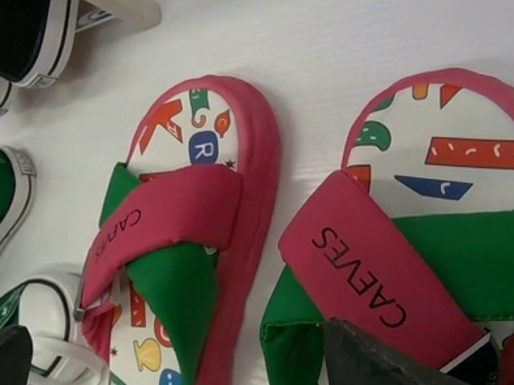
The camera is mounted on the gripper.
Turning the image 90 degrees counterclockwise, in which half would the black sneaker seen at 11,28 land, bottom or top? bottom
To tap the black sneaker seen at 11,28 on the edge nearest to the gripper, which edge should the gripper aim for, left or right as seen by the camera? right
